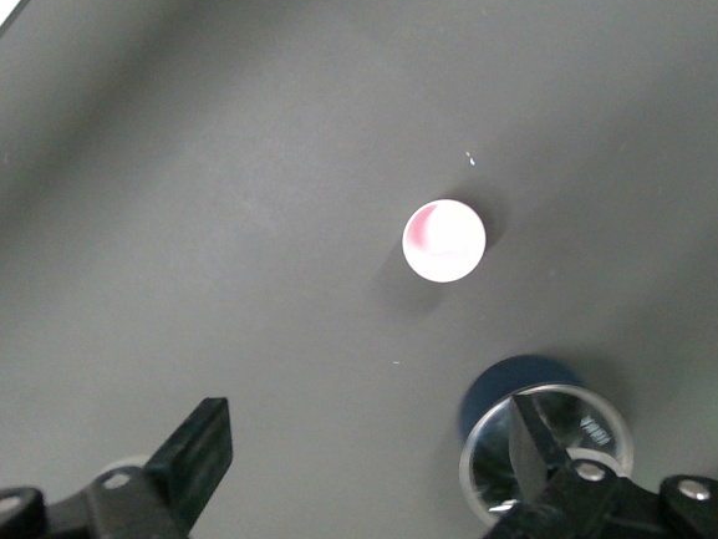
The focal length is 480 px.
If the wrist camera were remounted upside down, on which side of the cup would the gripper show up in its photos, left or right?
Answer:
right
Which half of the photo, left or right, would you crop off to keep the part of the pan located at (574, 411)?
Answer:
left
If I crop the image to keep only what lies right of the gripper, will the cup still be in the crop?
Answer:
yes
